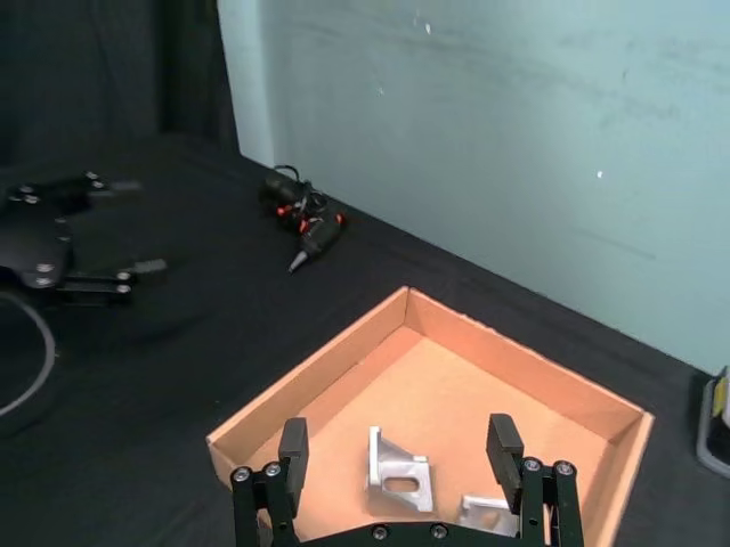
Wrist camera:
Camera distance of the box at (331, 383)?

Maybe 34 centimeters.

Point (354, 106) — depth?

It's about 86 centimeters away.

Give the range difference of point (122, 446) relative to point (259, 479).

That's about 16 centimeters.

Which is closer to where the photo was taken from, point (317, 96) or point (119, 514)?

That's point (119, 514).

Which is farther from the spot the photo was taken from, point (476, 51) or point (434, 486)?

Farther: point (476, 51)

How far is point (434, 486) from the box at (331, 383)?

Around 10 centimeters, point to point.

